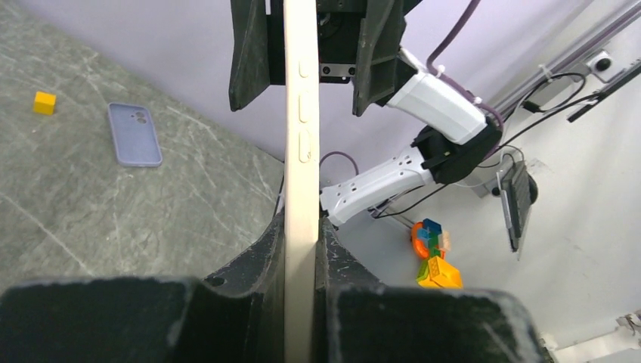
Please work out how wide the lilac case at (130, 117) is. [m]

0.079 m.

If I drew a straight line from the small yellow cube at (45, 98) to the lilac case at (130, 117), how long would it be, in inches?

5.4 in.

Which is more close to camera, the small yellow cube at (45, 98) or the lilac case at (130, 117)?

The small yellow cube.

